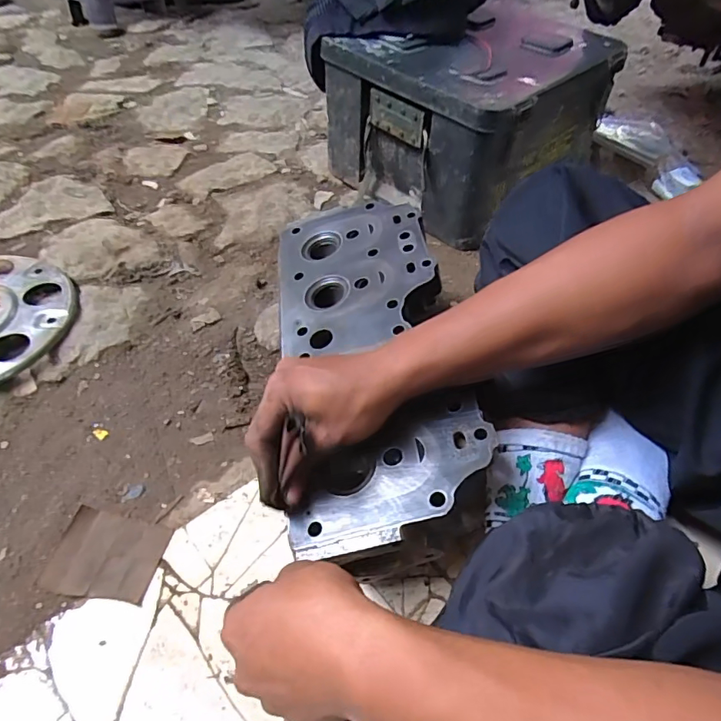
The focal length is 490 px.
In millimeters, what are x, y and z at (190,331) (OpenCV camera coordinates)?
(-225, -36, 653)

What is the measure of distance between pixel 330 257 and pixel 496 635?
16.52 inches

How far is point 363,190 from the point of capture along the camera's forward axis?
911 mm

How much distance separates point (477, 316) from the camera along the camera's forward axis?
36.2 cm

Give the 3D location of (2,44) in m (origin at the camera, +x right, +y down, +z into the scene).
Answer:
(-0.930, -0.816, 1.331)

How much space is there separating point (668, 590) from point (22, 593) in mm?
520

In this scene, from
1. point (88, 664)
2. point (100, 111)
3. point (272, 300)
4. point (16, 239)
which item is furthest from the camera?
point (100, 111)

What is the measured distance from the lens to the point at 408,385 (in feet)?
1.170

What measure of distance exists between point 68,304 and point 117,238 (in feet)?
0.520

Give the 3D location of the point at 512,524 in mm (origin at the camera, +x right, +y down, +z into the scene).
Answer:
(111, 121, 347)

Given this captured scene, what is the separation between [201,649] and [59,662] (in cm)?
11.6

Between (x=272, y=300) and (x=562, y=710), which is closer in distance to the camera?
(x=562, y=710)

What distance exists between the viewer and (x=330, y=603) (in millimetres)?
235

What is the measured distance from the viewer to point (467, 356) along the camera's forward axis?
356mm

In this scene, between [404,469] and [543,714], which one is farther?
[404,469]

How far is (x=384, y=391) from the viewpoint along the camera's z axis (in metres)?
0.353

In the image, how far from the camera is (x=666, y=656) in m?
0.249

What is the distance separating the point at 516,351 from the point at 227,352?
0.400 m

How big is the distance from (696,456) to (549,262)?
0.710 feet

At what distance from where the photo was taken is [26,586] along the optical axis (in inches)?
17.16

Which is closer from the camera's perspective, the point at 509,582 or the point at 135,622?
the point at 509,582

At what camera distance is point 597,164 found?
1034 millimetres

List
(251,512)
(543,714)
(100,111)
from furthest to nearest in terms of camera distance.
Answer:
(100,111) → (251,512) → (543,714)
